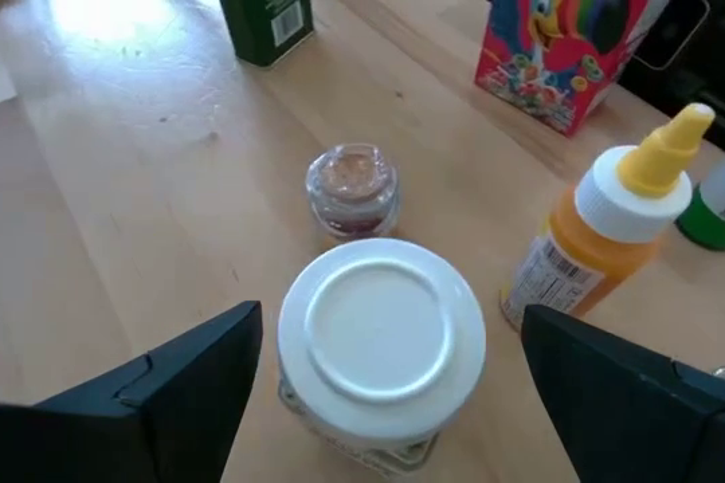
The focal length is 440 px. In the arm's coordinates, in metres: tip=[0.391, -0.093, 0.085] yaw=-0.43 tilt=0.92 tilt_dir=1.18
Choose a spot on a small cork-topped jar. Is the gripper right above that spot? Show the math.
Small cork-topped jar: at (353, 189)
Where the gripper would land: (390, 321)
Offset right in the image ≈ -0.011 m
Offset up in the image ≈ 0.070 m
Image right, in the arm's axes = (cos(yaw), sin(yaw)) = (cos(-0.43), sin(-0.43)) = (0.909, -0.417)
Image up, in the arm's axes = (-sin(yaw), cos(yaw)) = (0.417, 0.909)
Move = offset right × image right + offset up × image up = -0.011 × (0.909, -0.417) + 0.070 × (0.417, 0.909) = (0.019, 0.068) m
Goal = tip + move = (0.391, -0.093) + (0.019, 0.068) = (0.410, -0.025) m
Distance to move = √(0.019² + 0.068²) = 0.071 m
Lined up (within 0.02 m)? 0.071 ≥ 0.02, so no
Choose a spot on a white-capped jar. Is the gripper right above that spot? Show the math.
White-capped jar: at (380, 324)
Where the gripper would land: (390, 321)
Offset right in the image ≈ -0.003 m
Offset up in the image ≈ -0.008 m
Image right, in the arm's axes = (cos(yaw), sin(yaw)) = (cos(-0.43), sin(-0.43)) = (0.909, -0.417)
Image up, in the arm's axes = (-sin(yaw), cos(yaw)) = (0.417, 0.909)
Move = offset right × image right + offset up × image up = -0.003 × (0.909, -0.417) + (-0.008) × (0.417, 0.909) = (-0.006, -0.006) m
Goal = tip + move = (0.391, -0.093) + (-0.006, -0.006) = (0.385, -0.099) m
Distance to move = √((-0.006)² + (-0.006)²) = 0.008 m
Lined up (within 0.02 m)? 0.008 < 0.02, so yes
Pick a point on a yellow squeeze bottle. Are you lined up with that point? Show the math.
Yellow squeeze bottle: at (612, 213)
Where the gripper would land: (390, 321)
Offset right in the image ≈ 0.066 m
Offset up in the image ≈ 0.032 m
Image right, in the arm's axes = (cos(yaw), sin(yaw)) = (cos(-0.43), sin(-0.43)) = (0.909, -0.417)
Image up, in the arm's axes = (-sin(yaw), cos(yaw)) = (0.417, 0.909)
Move = offset right × image right + offset up × image up = 0.066 × (0.909, -0.417) + 0.032 × (0.417, 0.909) = (0.073, 0.002) m
Goal = tip + move = (0.391, -0.093) + (0.073, 0.002) = (0.464, -0.091) m
Distance to move = √(0.073² + 0.002²) = 0.073 m
Lined up (within 0.02 m)? 0.073 ≥ 0.02, so no
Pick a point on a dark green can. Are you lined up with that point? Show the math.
Dark green can: at (270, 24)
Where the gripper would land: (390, 321)
Offset right in the image ≈ -0.066 m
Offset up in the image ≈ 0.230 m
Image right, in the arm's axes = (cos(yaw), sin(yaw)) = (cos(-0.43), sin(-0.43)) = (0.909, -0.417)
Image up, in the arm's axes = (-sin(yaw), cos(yaw)) = (0.417, 0.909)
Move = offset right × image right + offset up × image up = -0.066 × (0.909, -0.417) + 0.230 × (0.417, 0.909) = (0.036, 0.237) m
Goal = tip + move = (0.391, -0.093) + (0.036, 0.237) = (0.427, 0.144) m
Distance to move = √(0.036² + 0.237²) = 0.240 m
Lined up (within 0.02 m)? 0.240 ≥ 0.02, so no
